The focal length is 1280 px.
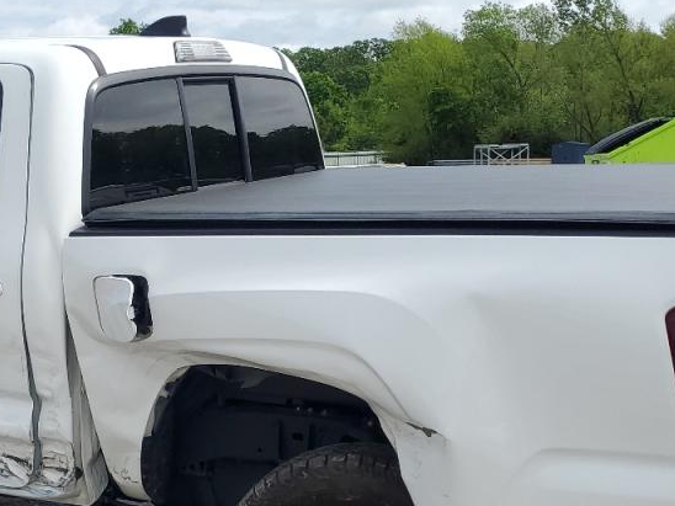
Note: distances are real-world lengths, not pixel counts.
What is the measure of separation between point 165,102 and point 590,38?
6552 cm

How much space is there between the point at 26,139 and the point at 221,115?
1.14 m

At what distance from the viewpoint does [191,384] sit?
3871 mm

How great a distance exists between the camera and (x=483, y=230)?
125 inches

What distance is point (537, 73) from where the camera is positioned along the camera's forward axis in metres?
71.6

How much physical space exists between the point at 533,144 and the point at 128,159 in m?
67.1

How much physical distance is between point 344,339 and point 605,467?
70 cm

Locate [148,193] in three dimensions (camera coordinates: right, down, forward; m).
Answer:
(-0.64, -0.20, 4.33)

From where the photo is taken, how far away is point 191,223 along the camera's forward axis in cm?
356

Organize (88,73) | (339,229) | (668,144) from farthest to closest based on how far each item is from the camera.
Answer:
(668,144), (88,73), (339,229)

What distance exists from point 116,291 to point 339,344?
72cm

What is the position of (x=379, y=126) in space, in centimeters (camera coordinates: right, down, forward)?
(252, -783, 8208)

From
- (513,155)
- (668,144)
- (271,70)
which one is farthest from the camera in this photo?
(513,155)

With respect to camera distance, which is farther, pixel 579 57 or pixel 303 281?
pixel 579 57

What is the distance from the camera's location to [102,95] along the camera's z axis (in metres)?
4.14

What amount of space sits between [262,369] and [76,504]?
89cm

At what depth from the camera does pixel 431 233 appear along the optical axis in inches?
128

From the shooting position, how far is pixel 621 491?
309 cm

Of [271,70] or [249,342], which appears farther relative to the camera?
[271,70]

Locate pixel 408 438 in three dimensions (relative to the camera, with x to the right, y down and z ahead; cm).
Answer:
(18, 47, 329)

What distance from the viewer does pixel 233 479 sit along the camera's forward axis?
13.2ft

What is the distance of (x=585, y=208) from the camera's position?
3271 mm

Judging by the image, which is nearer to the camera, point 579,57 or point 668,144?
point 668,144
